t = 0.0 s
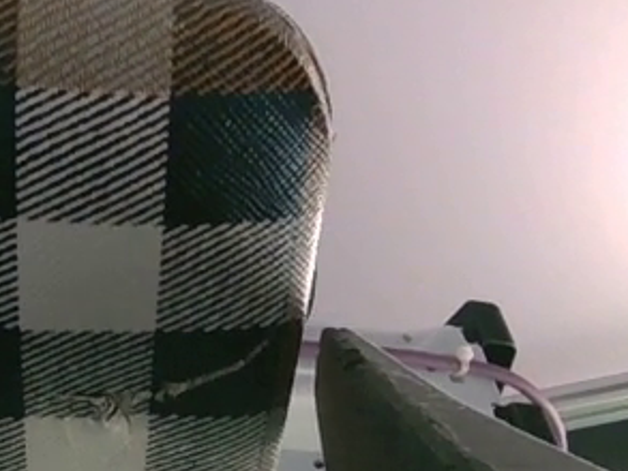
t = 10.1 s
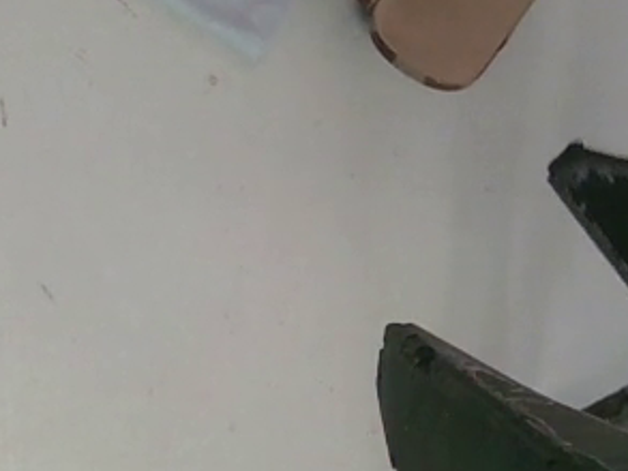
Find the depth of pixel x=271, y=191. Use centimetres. 43.0cm
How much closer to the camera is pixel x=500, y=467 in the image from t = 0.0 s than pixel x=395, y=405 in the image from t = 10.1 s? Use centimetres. 5.2cm
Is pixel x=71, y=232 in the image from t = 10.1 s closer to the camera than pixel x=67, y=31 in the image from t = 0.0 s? no
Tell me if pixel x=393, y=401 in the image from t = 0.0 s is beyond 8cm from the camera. yes
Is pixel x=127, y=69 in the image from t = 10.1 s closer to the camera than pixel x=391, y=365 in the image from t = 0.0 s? no
